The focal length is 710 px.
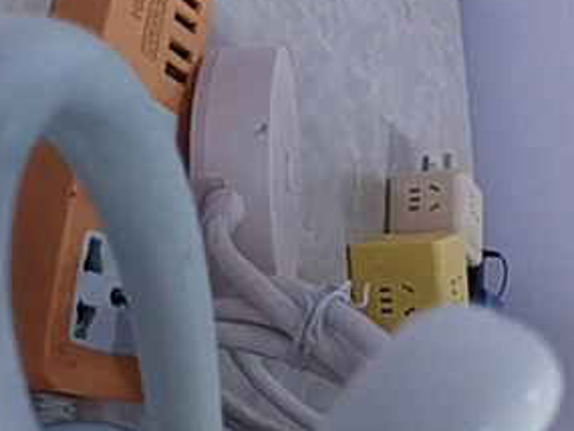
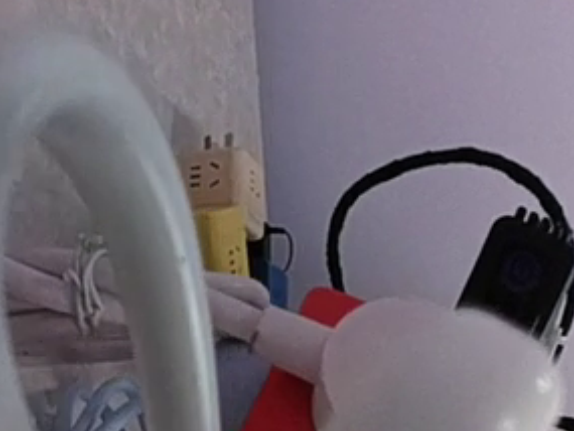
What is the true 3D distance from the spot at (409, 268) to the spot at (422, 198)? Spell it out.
eight centimetres

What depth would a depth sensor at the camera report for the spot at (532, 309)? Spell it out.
twenty-five centimetres

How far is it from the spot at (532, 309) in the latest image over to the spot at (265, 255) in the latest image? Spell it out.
thirty-four centimetres

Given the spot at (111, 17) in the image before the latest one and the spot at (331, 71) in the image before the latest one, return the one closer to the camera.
the spot at (111, 17) in the image before the latest one

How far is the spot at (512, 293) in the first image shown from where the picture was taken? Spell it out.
seventy-seven centimetres

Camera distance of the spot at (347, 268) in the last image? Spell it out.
eighty-one centimetres

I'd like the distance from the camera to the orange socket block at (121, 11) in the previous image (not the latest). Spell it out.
twenty-two centimetres

